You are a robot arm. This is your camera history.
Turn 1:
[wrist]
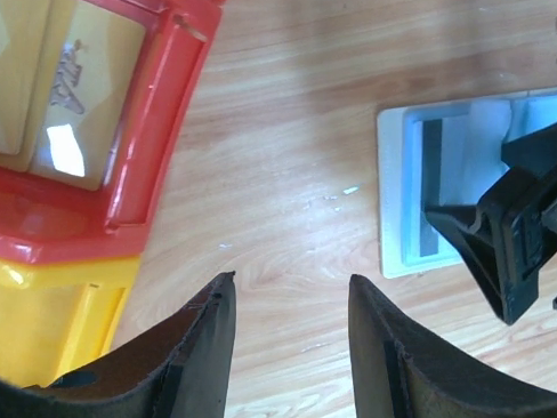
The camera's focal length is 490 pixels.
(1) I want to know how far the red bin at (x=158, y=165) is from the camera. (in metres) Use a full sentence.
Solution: The red bin at (x=158, y=165) is at a depth of 0.229 m.
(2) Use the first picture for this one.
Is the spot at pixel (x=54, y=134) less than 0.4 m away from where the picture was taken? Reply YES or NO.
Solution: YES
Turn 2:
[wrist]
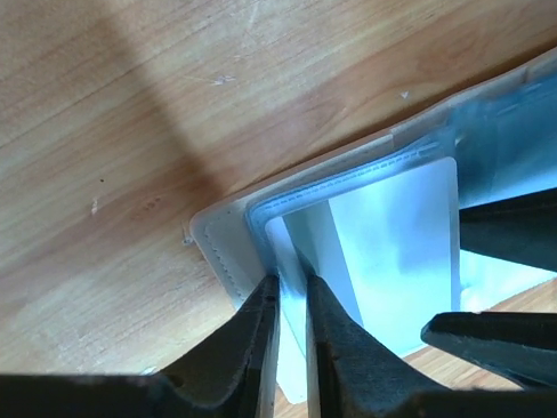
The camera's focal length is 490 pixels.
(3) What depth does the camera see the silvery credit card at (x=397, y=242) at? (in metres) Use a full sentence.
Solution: The photo places the silvery credit card at (x=397, y=242) at a depth of 0.147 m.
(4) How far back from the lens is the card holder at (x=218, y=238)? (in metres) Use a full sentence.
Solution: From the look of it, the card holder at (x=218, y=238) is 0.133 m from the camera.
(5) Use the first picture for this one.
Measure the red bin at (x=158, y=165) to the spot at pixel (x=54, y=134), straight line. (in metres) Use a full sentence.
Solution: The direct distance between the red bin at (x=158, y=165) and the spot at pixel (x=54, y=134) works out to 0.057 m.
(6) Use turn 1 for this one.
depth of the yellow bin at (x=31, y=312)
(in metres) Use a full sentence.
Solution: The camera is separated from the yellow bin at (x=31, y=312) by 0.263 m.
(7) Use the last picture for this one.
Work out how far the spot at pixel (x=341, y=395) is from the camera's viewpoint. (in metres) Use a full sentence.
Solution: The camera sees the spot at pixel (x=341, y=395) at a depth of 0.064 m.
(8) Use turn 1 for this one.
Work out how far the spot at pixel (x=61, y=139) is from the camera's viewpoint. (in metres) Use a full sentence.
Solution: The spot at pixel (x=61, y=139) appears at a camera distance of 0.244 m.
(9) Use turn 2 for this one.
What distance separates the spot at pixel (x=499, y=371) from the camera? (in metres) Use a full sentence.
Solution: The distance between the lens and the spot at pixel (x=499, y=371) is 0.136 m.
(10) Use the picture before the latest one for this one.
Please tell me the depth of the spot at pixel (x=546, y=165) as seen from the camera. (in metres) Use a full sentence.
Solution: The spot at pixel (x=546, y=165) has a depth from the camera of 0.260 m.
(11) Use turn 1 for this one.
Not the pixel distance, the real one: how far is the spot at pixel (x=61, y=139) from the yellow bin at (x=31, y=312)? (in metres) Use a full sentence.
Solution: The distance from the spot at pixel (x=61, y=139) to the yellow bin at (x=31, y=312) is 0.094 m.
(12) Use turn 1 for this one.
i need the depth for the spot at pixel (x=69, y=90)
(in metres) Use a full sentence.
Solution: The spot at pixel (x=69, y=90) lies at roughly 0.240 m from the camera.
